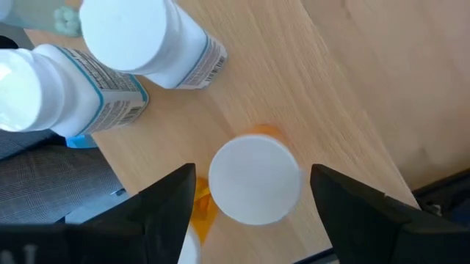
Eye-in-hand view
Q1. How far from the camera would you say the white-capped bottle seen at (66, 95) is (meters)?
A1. 0.119 meters

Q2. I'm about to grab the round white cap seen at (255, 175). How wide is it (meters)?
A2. 0.044 meters

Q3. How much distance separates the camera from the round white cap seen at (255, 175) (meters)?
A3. 0.113 meters

